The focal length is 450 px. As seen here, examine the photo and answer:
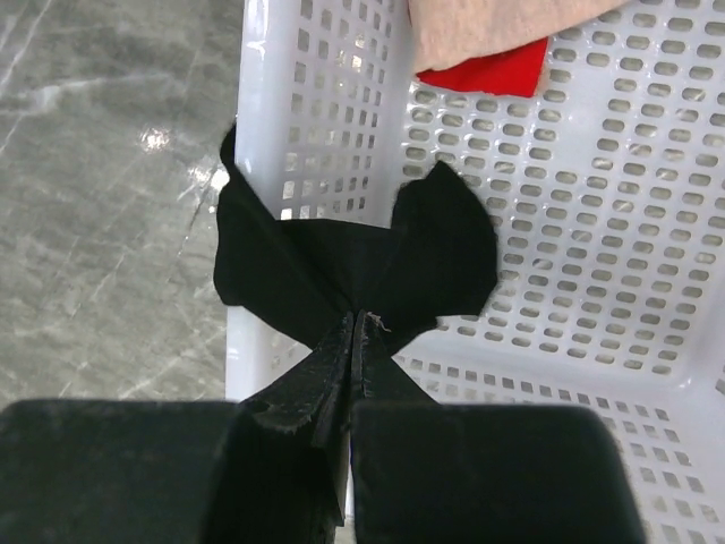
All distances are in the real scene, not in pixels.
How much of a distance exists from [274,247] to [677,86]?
206mm

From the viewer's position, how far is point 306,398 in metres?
0.08

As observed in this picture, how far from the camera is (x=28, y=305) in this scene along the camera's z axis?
1.030ft

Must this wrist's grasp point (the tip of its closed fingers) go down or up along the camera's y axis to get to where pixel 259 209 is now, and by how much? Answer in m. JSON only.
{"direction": "up", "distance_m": 0.039}

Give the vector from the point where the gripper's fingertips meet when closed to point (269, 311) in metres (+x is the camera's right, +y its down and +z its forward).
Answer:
(-0.033, -0.003, 0.016)

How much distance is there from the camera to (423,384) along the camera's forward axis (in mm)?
244

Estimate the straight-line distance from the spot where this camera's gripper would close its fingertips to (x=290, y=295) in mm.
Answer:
28

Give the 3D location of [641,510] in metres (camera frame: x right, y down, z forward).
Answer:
(0.120, 0.107, 0.195)

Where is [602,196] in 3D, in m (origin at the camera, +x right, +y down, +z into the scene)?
(0.120, -0.038, 0.230)

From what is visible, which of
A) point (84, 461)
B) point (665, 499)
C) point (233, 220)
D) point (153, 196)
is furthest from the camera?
point (153, 196)

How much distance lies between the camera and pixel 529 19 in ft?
0.66

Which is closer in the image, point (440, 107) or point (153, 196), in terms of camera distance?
point (440, 107)

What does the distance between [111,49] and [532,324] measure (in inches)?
11.45

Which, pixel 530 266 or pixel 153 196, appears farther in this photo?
pixel 153 196

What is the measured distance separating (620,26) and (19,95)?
0.34 meters

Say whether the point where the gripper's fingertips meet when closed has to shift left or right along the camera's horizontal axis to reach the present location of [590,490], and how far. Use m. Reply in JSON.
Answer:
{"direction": "right", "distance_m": 0.020}

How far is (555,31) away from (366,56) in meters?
0.09

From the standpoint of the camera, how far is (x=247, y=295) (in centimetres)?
16.5

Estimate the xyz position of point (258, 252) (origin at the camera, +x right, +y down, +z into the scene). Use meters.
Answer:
(-0.040, -0.006, 0.159)

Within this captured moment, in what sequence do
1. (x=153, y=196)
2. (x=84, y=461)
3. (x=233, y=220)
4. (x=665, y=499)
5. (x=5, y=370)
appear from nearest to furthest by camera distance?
(x=84, y=461)
(x=233, y=220)
(x=665, y=499)
(x=153, y=196)
(x=5, y=370)

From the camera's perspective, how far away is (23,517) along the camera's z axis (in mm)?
29

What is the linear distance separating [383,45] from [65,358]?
30.7cm

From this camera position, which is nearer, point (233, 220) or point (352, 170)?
point (233, 220)

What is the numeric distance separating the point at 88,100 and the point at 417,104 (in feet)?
0.65

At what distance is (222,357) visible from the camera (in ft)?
0.98

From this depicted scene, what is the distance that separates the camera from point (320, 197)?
187 millimetres

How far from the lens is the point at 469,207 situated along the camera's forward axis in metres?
0.24
